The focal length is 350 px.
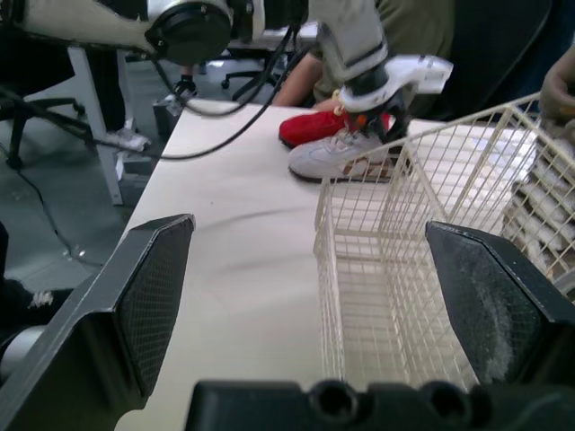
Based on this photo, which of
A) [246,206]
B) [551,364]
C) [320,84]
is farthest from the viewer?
[320,84]

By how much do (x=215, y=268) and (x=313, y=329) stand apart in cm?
11.0

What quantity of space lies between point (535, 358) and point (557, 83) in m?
0.24

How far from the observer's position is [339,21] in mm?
323

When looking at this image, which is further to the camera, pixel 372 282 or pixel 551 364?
pixel 372 282

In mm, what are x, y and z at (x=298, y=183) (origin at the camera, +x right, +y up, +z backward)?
(14, 44, -440)

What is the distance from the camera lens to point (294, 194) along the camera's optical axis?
0.42 m

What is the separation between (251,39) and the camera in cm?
31.6

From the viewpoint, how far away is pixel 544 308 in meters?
0.06

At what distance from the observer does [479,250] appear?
0.08 m

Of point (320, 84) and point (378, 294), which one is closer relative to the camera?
point (378, 294)

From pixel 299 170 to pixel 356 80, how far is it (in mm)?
126

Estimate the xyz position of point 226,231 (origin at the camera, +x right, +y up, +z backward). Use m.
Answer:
(-0.065, -0.013, -0.374)

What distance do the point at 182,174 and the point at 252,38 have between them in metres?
0.20

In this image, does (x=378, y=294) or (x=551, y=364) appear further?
(x=378, y=294)

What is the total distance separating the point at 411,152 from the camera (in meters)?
0.28

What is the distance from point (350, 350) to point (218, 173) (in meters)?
0.28

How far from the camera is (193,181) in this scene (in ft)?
1.43

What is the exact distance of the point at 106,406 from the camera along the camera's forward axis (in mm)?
62

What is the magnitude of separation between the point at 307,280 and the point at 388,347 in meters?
0.09

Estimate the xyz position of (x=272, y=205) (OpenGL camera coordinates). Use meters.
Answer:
(-0.017, 0.016, -0.406)

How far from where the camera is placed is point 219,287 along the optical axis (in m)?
0.32

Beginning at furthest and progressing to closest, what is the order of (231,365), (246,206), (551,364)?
(246,206), (231,365), (551,364)
